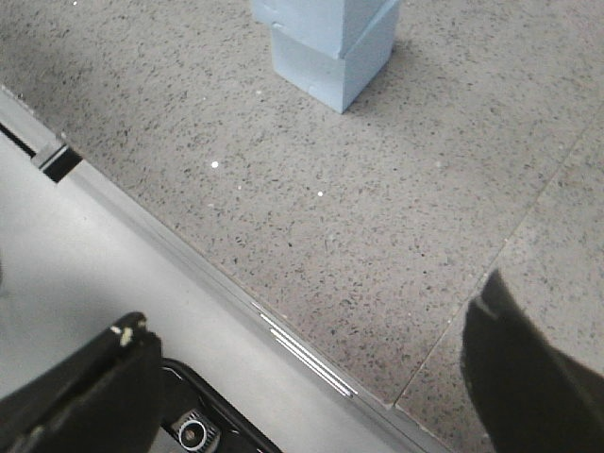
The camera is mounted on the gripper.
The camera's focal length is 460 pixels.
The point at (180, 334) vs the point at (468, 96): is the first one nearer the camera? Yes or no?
no

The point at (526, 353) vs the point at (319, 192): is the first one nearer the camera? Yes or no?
yes

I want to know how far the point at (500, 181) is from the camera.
Somewhere near 0.299 meters.

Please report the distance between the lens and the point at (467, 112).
I'd estimate 0.319 meters.

